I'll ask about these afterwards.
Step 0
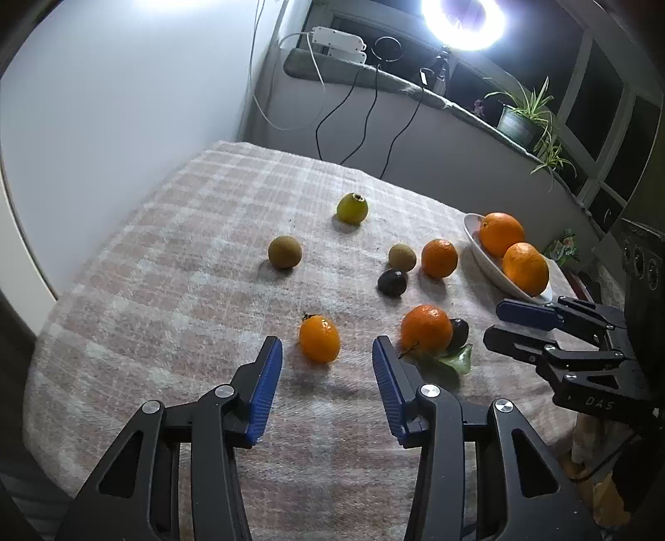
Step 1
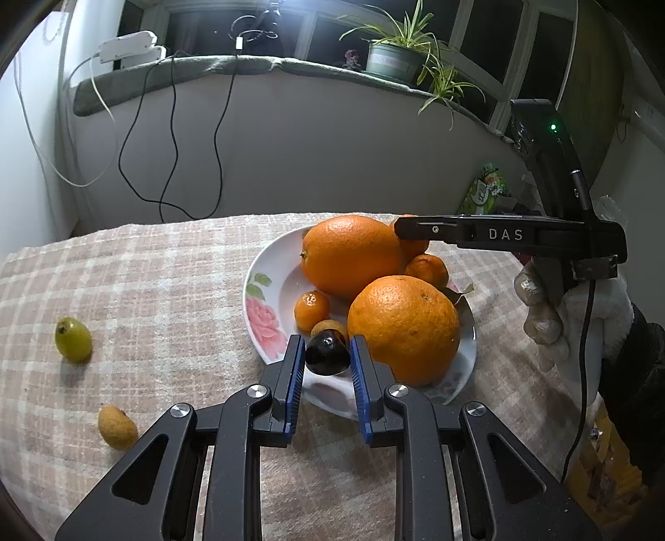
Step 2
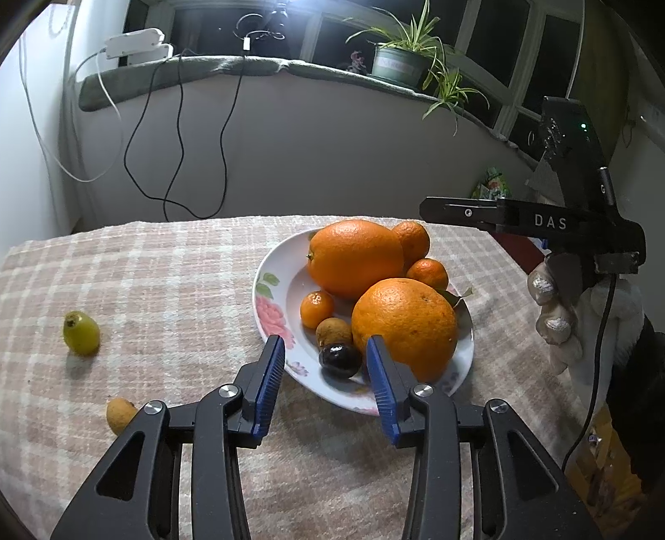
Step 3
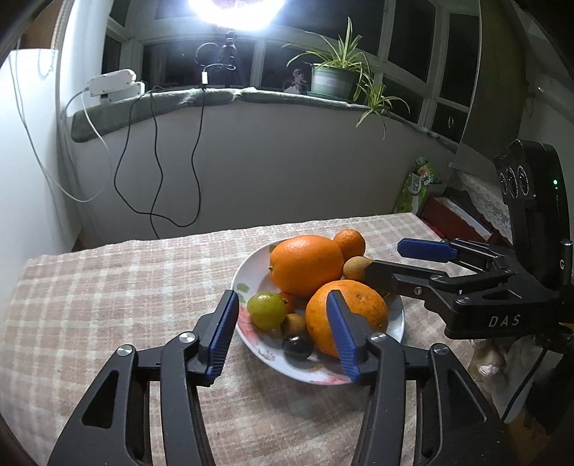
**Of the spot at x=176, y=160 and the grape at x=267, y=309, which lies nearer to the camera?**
the grape at x=267, y=309

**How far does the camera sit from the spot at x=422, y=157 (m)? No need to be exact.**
0.78 m

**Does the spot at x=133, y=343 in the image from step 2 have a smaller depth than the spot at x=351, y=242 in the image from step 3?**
yes

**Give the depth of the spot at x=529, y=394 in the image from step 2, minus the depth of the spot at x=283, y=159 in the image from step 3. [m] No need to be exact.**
-0.40 m

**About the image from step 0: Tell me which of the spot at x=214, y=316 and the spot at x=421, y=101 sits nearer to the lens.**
the spot at x=214, y=316

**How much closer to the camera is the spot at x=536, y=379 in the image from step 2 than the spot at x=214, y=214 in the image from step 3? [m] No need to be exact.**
0.41 m

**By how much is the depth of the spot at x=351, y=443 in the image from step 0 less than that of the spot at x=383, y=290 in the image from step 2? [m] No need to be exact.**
0.04 m

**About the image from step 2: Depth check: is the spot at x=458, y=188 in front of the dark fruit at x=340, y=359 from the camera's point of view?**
no

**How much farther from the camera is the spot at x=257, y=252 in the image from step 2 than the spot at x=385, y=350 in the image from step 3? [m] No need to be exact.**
0.18 m

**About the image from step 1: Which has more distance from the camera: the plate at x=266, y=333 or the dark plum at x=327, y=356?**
the plate

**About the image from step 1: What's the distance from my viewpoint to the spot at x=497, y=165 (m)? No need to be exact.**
0.75 m

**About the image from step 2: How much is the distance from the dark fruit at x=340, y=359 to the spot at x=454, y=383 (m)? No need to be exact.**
0.08 m

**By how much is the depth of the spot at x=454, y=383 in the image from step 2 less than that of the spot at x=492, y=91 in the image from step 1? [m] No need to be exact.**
1.05 m

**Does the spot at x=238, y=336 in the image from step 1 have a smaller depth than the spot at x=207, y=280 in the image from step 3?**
yes

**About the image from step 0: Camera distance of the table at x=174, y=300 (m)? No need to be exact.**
0.15 m

